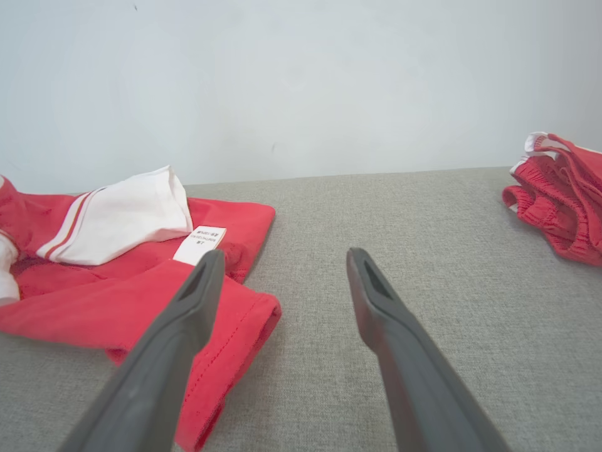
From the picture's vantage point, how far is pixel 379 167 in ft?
1.896

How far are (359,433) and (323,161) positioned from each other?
493mm

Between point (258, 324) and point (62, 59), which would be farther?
point (62, 59)

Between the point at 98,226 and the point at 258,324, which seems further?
the point at 98,226

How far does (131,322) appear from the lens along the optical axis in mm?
191

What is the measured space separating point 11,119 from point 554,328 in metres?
0.884

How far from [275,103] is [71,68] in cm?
36.8

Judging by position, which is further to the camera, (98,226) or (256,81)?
(256,81)

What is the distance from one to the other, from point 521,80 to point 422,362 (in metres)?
0.593

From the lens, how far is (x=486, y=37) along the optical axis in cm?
47.3

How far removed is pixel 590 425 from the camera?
137 mm

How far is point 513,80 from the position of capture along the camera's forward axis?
49.4 centimetres

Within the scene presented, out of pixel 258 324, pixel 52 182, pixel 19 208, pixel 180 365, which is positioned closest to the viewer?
pixel 180 365

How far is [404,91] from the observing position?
0.517 m

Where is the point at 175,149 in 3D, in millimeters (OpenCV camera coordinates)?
(-242, -147, 597)

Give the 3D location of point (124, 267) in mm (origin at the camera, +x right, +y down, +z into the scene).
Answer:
(-152, 35, 258)

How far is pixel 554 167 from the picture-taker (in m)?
0.269

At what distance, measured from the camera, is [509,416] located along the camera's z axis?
0.144 m

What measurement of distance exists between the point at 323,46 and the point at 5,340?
20.84 inches

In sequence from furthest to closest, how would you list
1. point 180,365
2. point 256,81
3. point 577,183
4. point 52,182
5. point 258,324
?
point 52,182
point 256,81
point 577,183
point 258,324
point 180,365

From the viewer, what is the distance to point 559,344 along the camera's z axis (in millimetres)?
173

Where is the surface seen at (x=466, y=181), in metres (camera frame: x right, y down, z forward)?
(0.199, -0.054, 0.374)

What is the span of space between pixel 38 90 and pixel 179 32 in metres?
0.305
